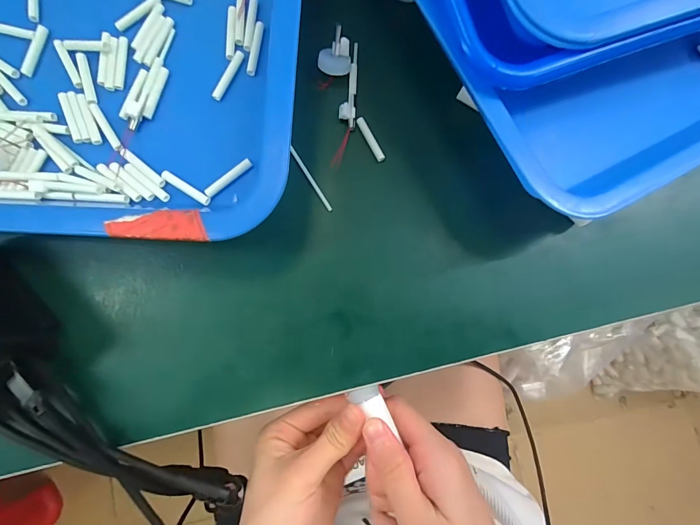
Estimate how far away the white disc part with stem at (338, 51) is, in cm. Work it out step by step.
Endpoints: (337, 23), (337, 76)
Actual span ≈ 3.3 cm
Span in pixels = 76 - 23 = 53 px
Focal length ≈ 350 px
Distance = focal length · actual span / span in pixels = 350 · 3.3 / 53 = 21.8 cm
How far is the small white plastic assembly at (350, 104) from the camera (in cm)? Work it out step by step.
Endpoints: (354, 43), (351, 130)
Actual span ≈ 5.7 cm
Span in pixels = √((354 - 351)² + (130 - 43)²) = 87 px
Distance = focal length · actual span / span in pixels = 350 · 5.7 / 87 = 22.9 cm
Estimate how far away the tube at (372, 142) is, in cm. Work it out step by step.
Endpoints: (358, 117), (383, 161)
Actual span ≈ 3.2 cm
Span in pixels = √((383 - 358)² + (161 - 117)²) = 51 px
Distance = focal length · actual span / span in pixels = 350 · 3.2 / 51 = 22.0 cm
